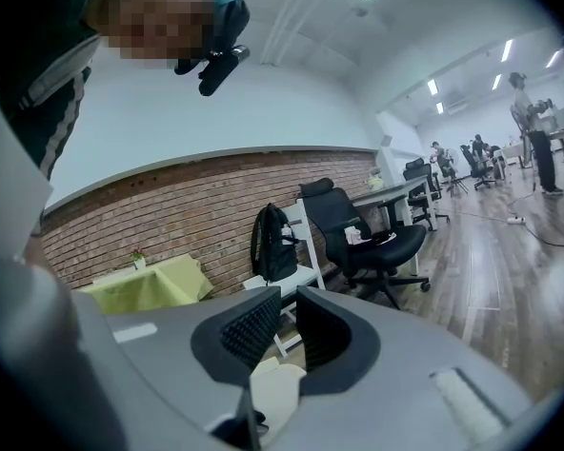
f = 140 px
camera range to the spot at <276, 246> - 88.8 centimetres
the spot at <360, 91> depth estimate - 179.8 centimetres
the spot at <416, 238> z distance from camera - 59.4 centimetres
